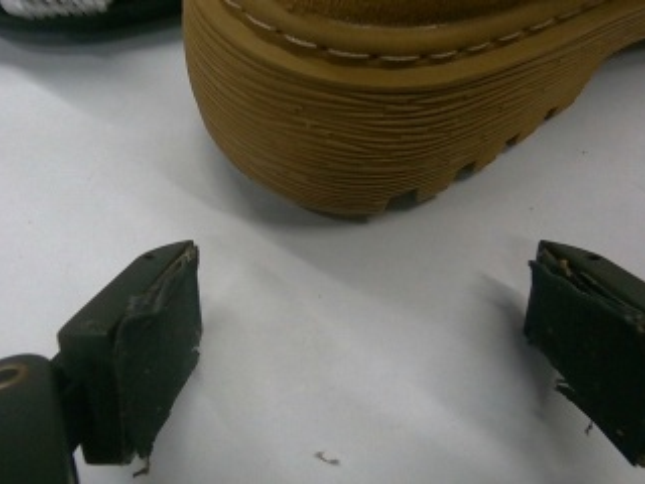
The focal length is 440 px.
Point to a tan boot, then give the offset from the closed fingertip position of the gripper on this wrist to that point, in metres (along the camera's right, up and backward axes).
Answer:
(424,111), offset (0.010, 0.032, 0.027)

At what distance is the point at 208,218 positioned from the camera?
118 mm

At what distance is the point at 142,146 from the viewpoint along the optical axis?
0.131 metres

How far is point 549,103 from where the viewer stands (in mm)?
116

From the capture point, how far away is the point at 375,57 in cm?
7.9

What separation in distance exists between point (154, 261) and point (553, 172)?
4.30 inches

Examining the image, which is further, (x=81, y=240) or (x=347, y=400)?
(x=81, y=240)

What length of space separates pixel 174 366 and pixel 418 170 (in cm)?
6.5

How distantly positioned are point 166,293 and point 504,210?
9.0 centimetres

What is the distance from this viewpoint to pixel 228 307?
0.106 metres

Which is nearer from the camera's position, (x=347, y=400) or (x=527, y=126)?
(x=347, y=400)

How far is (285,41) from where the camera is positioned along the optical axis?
81 millimetres

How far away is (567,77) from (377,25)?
0.063 metres

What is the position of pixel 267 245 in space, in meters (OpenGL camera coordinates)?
(-0.014, -0.001, -0.114)

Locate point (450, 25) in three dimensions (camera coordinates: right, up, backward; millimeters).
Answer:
(23, 39, -78)

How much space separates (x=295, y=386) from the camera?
0.318ft

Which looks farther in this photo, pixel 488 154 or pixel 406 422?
pixel 488 154

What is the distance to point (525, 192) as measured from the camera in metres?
0.121
